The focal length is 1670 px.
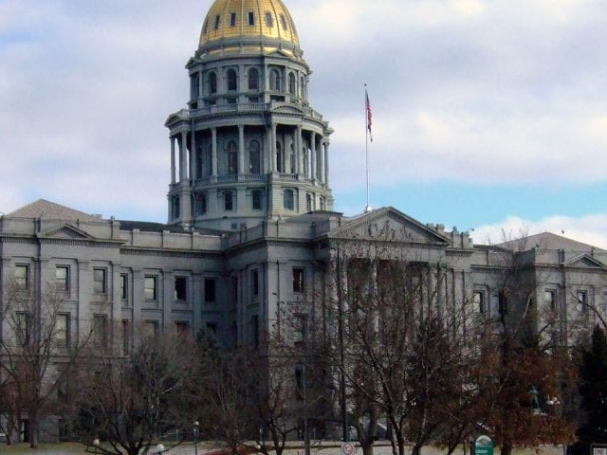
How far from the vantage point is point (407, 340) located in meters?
73.4

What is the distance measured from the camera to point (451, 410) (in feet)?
211

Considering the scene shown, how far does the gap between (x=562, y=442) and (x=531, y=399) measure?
3.17m

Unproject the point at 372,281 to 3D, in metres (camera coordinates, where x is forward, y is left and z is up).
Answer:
(78.08, -3.21, -2.50)

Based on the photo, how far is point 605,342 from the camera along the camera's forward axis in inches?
2811

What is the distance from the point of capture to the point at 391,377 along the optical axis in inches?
2490

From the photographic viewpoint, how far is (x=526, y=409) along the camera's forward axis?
68.3 metres

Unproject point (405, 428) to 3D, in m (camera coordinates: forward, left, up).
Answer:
(75.80, -4.62, -9.12)

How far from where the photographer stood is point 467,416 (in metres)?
63.4

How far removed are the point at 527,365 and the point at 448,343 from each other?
3.37 m

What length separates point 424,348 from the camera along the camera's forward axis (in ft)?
208

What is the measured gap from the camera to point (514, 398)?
67.2 meters

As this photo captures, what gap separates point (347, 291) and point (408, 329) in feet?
22.1

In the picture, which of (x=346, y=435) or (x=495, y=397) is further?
(x=346, y=435)

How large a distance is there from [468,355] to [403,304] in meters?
5.75

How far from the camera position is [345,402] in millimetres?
78684

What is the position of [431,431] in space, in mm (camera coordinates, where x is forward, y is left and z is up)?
(63522, -4838, -7752)

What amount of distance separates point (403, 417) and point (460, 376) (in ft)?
30.1

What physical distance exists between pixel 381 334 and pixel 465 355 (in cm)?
653

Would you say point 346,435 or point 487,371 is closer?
point 487,371
